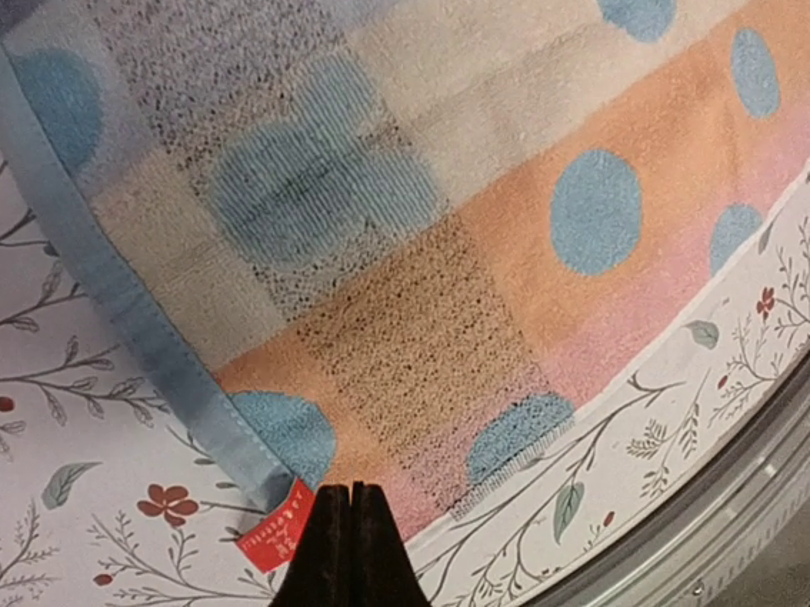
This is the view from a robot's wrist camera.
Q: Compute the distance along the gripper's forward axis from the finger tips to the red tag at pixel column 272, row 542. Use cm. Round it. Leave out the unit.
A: 3
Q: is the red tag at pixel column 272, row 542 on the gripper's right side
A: No.
